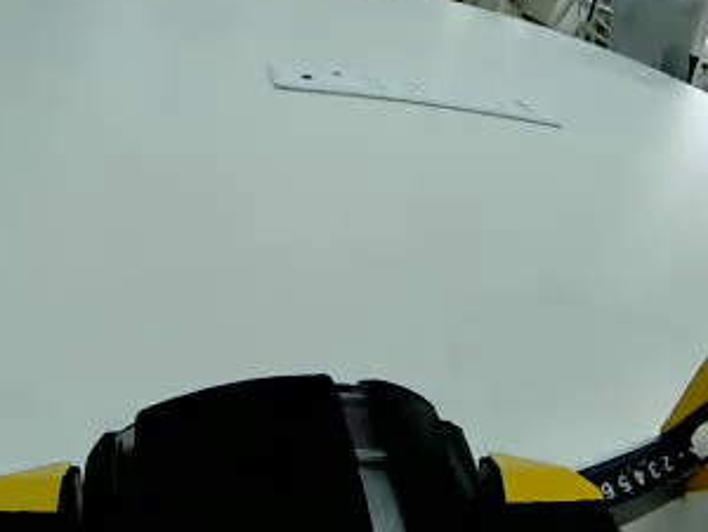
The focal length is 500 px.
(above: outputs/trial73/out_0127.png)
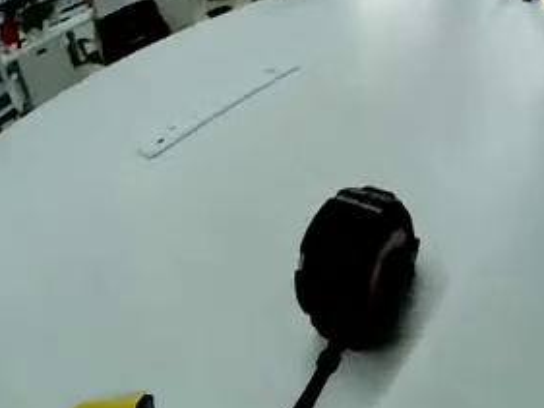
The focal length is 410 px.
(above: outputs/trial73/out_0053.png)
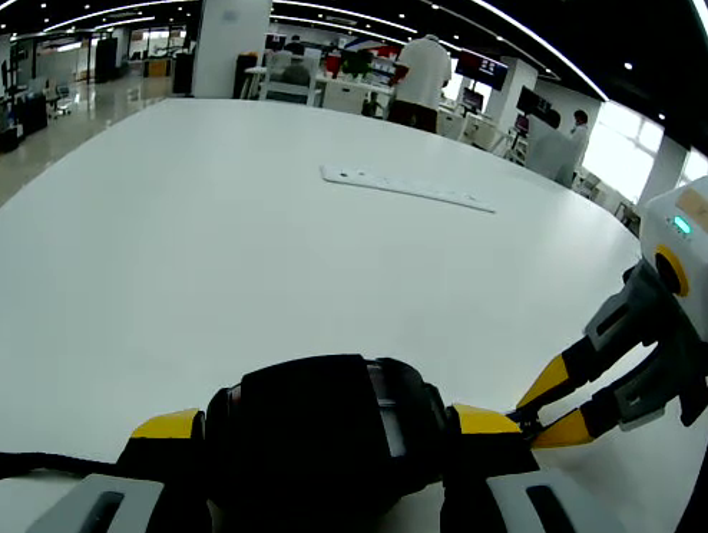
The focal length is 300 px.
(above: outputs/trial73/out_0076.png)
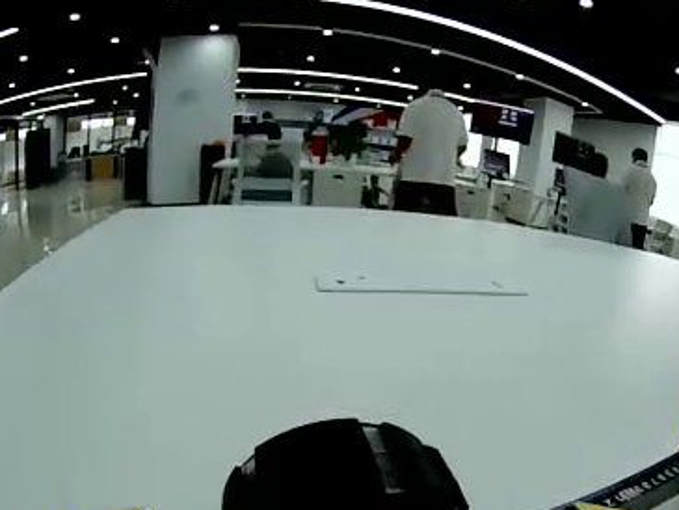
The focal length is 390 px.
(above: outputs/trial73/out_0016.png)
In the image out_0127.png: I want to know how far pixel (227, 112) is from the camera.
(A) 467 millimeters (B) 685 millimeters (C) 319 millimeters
(C)
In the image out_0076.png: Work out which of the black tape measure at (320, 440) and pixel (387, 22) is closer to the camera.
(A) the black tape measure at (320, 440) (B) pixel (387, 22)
(A)
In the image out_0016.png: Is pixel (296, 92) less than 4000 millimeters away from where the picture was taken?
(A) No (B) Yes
(A)
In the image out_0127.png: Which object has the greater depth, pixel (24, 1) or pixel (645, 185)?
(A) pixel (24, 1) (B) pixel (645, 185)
(A)
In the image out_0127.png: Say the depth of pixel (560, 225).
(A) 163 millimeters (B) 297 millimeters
(B)
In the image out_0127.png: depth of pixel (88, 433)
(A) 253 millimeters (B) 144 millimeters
(B)
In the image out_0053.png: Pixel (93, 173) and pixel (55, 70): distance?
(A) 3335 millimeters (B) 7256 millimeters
(A)
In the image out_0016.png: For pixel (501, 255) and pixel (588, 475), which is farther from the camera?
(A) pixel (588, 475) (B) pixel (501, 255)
(B)
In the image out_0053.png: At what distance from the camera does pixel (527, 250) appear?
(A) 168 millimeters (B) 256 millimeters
(B)
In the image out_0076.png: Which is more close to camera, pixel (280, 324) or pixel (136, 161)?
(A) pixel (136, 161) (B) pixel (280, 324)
(B)
